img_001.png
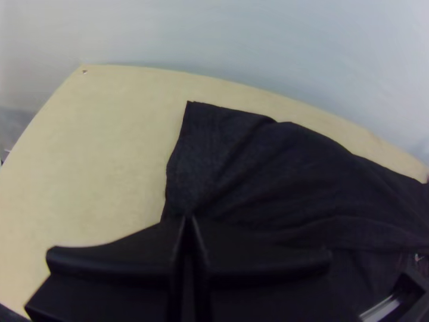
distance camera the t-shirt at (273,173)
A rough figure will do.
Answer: 0.21m.
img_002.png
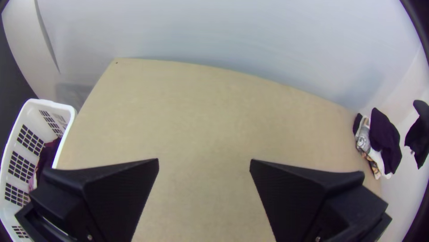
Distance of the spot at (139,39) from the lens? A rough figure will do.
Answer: 0.39m.
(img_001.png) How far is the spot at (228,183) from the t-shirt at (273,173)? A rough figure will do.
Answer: 0.05m.
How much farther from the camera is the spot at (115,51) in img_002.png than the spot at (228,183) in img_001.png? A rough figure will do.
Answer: 0.23m.
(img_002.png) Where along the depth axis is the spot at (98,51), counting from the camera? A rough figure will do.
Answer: 0.41m.
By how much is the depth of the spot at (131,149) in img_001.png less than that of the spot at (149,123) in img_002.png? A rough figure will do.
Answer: 0.12m.
